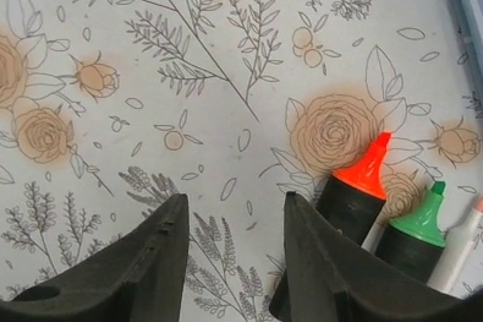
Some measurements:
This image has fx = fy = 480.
Question: Advance the TCP 10 millimetres along its approach direction: would it remain short of the white pen at (461, 236)? Return a boolean.
Answer: true

Question: Does the white pen at (461, 236) lie left or right of the jaws?
Answer: right

